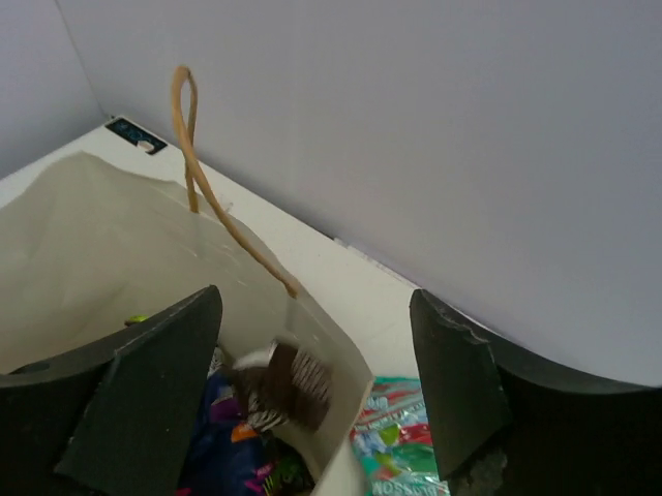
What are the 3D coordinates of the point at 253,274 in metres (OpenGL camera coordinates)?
(-0.043, -0.011, -0.226)

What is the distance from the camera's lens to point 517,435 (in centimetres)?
6.6

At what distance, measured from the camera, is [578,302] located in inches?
15.59

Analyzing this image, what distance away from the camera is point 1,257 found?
0.206m

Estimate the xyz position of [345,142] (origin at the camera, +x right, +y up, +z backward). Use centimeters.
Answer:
(1.6, 12.1, -43.8)

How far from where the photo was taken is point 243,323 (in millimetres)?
254

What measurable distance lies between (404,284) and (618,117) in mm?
293

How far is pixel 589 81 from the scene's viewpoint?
10.76 inches

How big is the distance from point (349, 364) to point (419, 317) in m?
0.060

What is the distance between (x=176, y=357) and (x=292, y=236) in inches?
17.45

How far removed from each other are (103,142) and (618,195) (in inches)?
26.29

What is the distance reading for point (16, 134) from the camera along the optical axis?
0.581 m

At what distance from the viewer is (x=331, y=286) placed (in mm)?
504

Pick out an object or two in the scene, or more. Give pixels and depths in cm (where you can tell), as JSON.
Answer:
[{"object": "teal-green pouch", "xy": [397, 444], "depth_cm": 37.8}, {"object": "dark blue-purple chip bag", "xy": [223, 455]}, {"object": "blurred dark purple candy bar", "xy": [291, 388], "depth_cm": 23.6}]

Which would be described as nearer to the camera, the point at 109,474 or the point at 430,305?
the point at 109,474

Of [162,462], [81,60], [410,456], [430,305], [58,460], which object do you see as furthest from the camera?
[81,60]

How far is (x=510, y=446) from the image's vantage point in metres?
0.068

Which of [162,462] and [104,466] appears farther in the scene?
[162,462]
